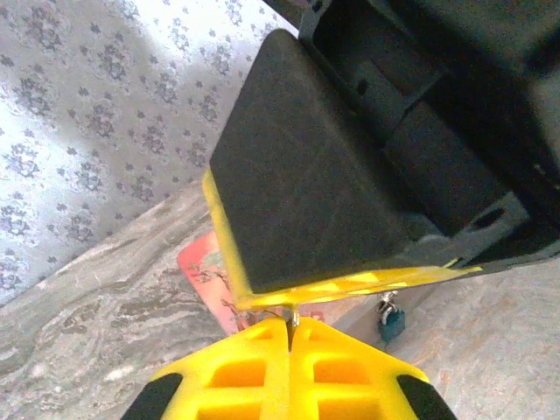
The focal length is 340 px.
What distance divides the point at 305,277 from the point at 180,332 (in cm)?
37.3

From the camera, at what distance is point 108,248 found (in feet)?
1.77

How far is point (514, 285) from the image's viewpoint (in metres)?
0.33

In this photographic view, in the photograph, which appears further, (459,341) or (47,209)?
(47,209)

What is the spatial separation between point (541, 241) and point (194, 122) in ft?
2.02

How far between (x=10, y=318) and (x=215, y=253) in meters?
0.36

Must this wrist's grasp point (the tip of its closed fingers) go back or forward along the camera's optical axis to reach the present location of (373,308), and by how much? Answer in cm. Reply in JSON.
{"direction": "forward", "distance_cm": 18.6}

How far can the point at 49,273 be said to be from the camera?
53.3 centimetres

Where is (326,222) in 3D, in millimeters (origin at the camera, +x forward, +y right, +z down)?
(57, 7, 2)

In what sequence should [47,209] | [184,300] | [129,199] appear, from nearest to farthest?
1. [184,300]
2. [47,209]
3. [129,199]

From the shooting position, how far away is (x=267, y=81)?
0.07 meters

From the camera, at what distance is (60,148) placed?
491mm

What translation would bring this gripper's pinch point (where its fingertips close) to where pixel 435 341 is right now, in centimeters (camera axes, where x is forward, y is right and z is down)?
(22.0, 13.7, 8.5)

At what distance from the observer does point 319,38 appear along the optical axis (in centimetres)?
7.2

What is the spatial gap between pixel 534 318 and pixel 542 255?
1.023 ft

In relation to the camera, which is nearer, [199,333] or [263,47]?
[263,47]

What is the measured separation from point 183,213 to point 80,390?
11.13 inches

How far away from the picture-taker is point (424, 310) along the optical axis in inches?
13.32

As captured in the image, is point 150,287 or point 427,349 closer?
point 427,349

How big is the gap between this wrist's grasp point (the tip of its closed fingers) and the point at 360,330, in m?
0.21

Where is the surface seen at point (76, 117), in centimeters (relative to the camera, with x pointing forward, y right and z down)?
(49.2, -30.1, -13.5)

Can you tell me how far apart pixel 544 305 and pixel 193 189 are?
1.703ft

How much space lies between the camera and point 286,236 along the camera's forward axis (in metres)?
0.06

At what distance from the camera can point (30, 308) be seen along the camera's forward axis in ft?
1.57

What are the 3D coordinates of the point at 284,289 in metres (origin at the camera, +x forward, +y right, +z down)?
(0.063, 0.000, 0.014)

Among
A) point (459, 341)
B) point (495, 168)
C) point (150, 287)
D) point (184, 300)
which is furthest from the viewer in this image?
point (150, 287)

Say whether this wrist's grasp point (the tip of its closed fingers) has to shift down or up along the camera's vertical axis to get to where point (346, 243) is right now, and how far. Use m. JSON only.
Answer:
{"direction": "up", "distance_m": 0.030}
